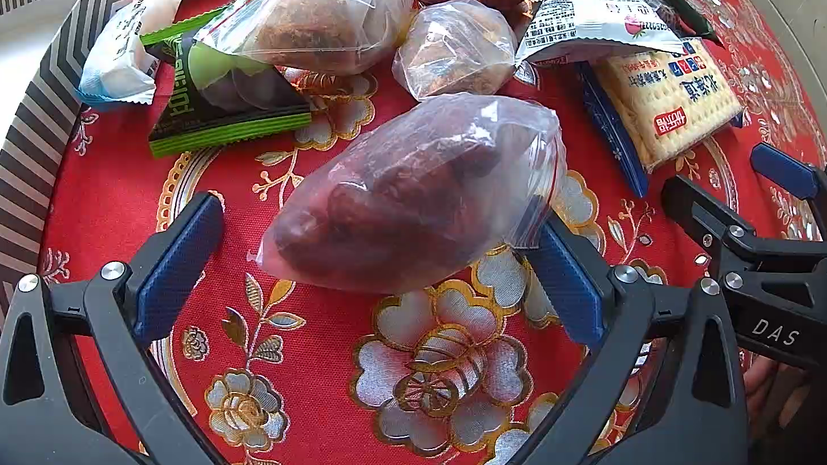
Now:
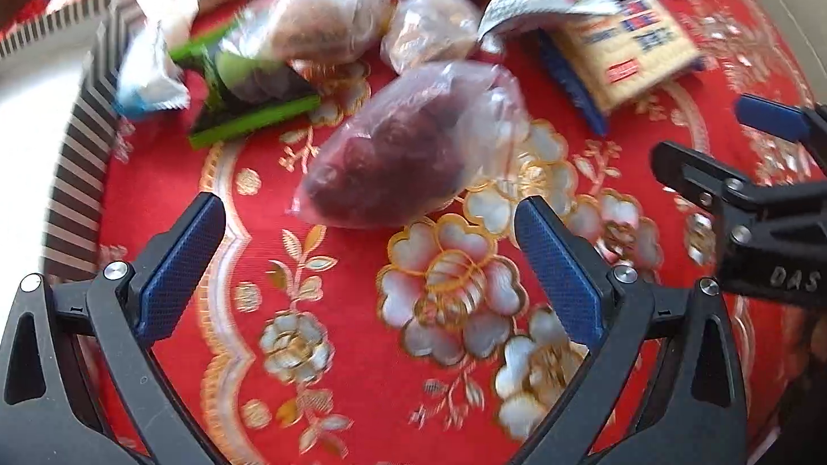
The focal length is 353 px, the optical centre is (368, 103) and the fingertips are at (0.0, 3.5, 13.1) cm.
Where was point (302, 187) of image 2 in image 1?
[272, 232]
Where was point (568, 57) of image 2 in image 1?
[611, 99]
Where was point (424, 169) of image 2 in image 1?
[435, 234]
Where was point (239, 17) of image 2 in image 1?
[228, 6]
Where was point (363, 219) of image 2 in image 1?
[345, 280]
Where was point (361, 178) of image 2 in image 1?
[349, 233]
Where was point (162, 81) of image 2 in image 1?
[128, 70]
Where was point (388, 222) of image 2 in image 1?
[378, 288]
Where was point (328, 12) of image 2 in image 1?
[333, 11]
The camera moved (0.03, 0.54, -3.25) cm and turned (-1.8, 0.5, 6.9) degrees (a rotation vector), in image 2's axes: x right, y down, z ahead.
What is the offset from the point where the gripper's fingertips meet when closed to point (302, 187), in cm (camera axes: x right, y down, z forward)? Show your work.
Match in image 1: (272, 232)
Lens distortion: too large to triangulate
Depth ≈ 12.2 cm
Right of the camera ≈ -2.4 cm
Down from the camera ≈ 3.0 cm
From the fingertips = (right, down, depth) - fingertips = (-2.4, 3.0, 12.2) - (0.0, 3.5, 13.1) = (-2.4, -0.5, -0.9) cm
Between the fingers? maybe
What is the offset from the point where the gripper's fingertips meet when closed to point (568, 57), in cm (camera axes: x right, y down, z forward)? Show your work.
Match in image 1: (611, 99)
Lens distortion: too large to triangulate
Depth ≈ 15.7 cm
Right of the camera ≈ 10.1 cm
Down from the camera ≈ -2.3 cm
From the fingertips = (right, down, depth) - fingertips = (10.1, -2.3, 15.7) - (0.0, 3.5, 13.1) = (10.1, -5.8, 2.6) cm
Between the fingers? no
